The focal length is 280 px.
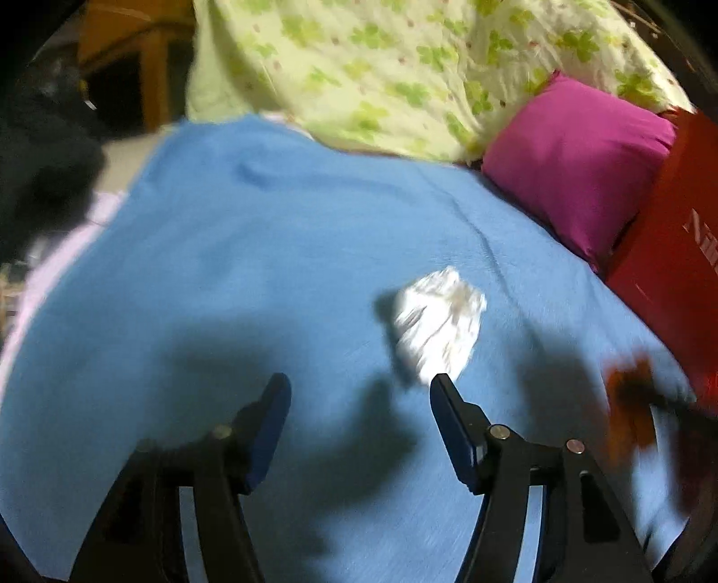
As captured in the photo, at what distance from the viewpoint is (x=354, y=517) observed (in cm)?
10.4

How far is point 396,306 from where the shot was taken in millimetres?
170

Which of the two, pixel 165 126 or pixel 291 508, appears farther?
pixel 165 126

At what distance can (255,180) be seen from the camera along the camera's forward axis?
0.35 metres

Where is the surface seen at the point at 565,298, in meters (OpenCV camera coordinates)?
(0.221, -0.008, 0.232)

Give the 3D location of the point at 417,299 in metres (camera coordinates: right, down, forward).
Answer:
(0.036, -0.004, 0.163)

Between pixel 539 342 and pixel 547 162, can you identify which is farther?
pixel 547 162

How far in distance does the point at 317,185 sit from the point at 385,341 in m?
0.26

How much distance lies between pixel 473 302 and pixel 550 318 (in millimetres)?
113

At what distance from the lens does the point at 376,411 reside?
14.5 centimetres

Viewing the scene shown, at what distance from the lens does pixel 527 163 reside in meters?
0.37

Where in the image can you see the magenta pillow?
[579,162]

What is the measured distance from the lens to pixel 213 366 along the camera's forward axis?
15.5 cm

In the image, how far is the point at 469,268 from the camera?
0.794ft

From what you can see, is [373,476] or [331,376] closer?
[373,476]

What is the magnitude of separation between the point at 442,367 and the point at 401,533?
96mm

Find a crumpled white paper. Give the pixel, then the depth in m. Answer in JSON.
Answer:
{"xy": [438, 323], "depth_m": 0.158}

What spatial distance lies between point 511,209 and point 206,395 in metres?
0.48

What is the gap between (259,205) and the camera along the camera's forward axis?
297mm
